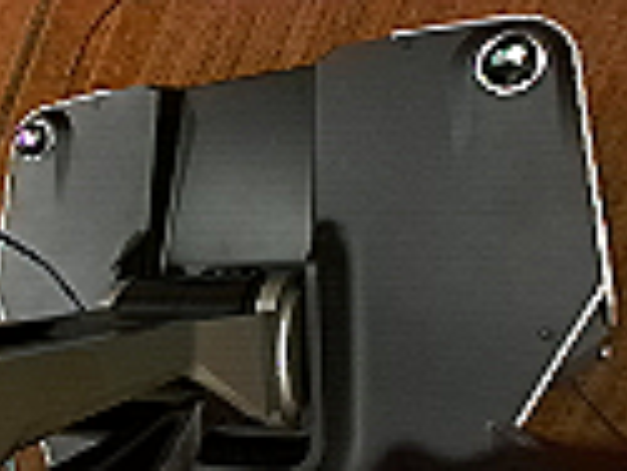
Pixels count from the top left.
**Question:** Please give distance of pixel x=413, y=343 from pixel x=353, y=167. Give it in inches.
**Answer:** 6.7 inches.

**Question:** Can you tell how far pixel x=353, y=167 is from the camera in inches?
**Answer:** 17.2 inches.

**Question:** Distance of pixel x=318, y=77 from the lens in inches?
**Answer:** 18.0 inches.

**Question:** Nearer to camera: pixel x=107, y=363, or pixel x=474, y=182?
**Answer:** Pixel x=107, y=363.

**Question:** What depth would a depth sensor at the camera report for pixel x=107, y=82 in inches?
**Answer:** 34.0 inches.

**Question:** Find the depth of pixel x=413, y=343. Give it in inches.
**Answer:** 15.8 inches.

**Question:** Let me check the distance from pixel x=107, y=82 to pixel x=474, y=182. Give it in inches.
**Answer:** 29.6 inches.

